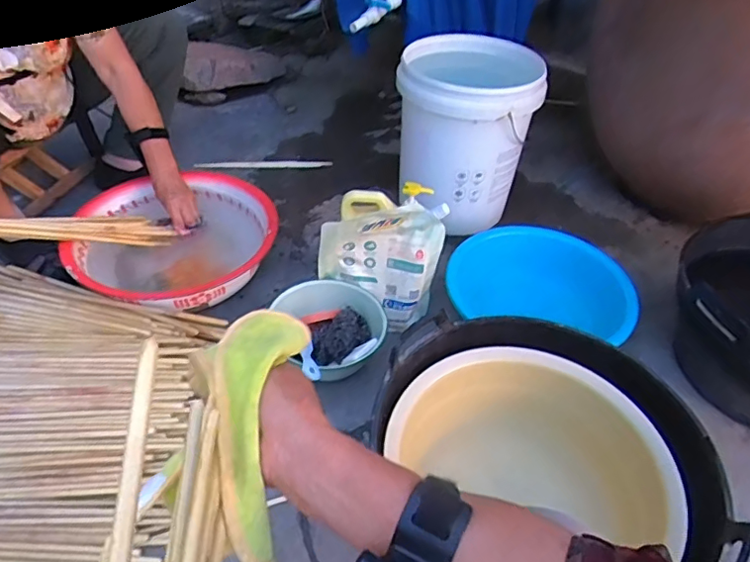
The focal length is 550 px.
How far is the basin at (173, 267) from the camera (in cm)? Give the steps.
Edge pixels: (57, 245), (273, 245)
Real size ≈ 42.8 cm
Apparent size = 273 - 57 = 216 px
Distance from the camera = focal length · real size / apparent size = 550 · 42.8 / 216 = 109.0 cm
